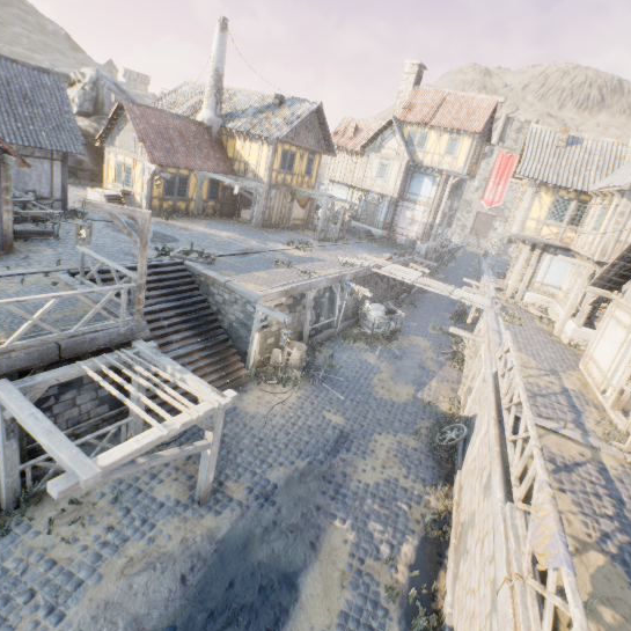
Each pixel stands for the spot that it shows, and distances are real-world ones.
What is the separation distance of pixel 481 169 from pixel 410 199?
35.0 meters

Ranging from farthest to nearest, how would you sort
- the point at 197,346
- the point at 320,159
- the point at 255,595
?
the point at 320,159 → the point at 197,346 → the point at 255,595

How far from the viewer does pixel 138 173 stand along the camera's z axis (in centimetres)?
2129

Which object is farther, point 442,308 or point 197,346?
point 442,308

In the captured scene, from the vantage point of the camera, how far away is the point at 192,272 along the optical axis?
15472 millimetres

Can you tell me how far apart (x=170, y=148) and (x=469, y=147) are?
68.9ft

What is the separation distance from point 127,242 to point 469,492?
1582cm

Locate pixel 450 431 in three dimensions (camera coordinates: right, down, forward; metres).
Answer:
(5.16, 4.35, 14.04)

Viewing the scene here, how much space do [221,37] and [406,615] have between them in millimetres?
29370

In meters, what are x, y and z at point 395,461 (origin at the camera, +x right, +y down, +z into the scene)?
(2.62, 4.71, 12.21)

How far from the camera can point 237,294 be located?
47.0ft

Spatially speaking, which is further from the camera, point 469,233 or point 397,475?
point 469,233

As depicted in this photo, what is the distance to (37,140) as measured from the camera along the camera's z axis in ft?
50.9

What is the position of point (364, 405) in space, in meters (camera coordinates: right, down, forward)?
(1.94, 3.51, 14.69)

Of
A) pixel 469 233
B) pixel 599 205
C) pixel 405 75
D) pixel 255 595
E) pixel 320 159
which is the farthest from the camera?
pixel 469 233

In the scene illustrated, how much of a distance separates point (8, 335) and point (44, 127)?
39.7ft

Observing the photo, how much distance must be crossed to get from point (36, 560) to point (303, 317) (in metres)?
11.7

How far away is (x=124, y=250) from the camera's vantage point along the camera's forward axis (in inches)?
600

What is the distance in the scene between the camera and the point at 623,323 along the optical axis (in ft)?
39.3

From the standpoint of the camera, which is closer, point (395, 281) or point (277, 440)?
point (277, 440)

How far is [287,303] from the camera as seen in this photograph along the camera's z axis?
16.0 metres

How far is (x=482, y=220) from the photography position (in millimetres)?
59141

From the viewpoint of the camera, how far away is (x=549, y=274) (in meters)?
20.7
